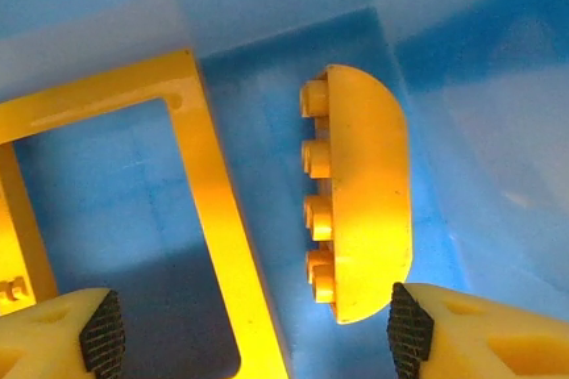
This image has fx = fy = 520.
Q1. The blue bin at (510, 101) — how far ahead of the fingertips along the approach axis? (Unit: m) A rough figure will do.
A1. 0.02 m

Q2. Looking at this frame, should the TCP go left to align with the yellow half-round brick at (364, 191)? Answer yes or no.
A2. no

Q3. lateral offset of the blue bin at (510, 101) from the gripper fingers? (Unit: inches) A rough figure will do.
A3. 2 in to the right

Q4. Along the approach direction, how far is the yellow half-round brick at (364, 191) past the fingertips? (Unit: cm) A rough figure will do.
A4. 3 cm

